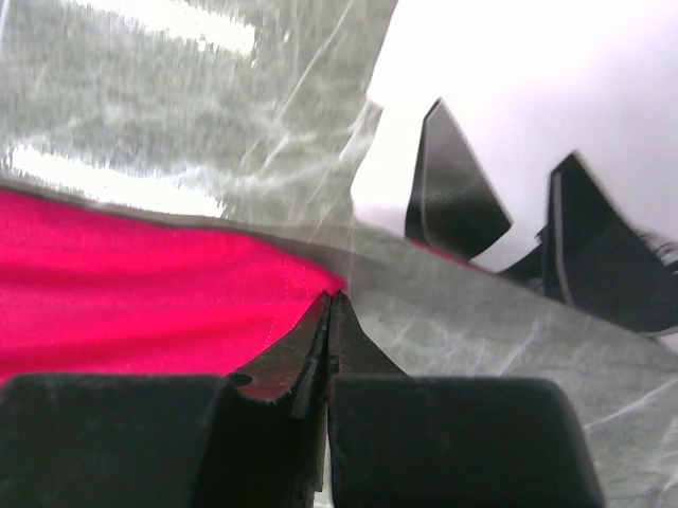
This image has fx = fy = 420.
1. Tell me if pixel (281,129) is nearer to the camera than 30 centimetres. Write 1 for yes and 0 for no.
1
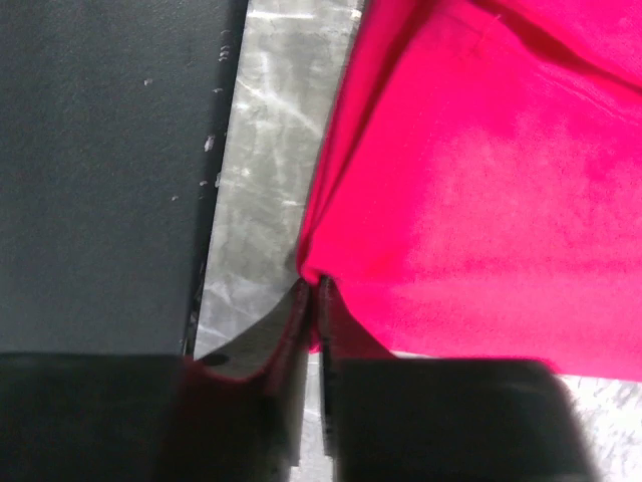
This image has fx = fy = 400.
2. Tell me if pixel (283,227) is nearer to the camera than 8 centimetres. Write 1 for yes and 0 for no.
0
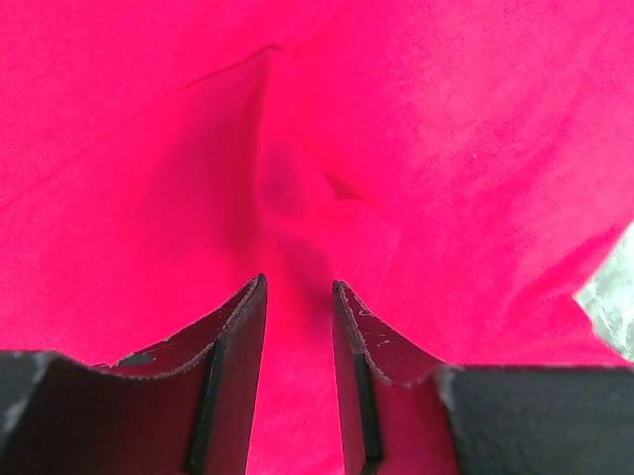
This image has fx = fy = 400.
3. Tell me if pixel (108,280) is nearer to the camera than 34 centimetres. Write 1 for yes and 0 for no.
1
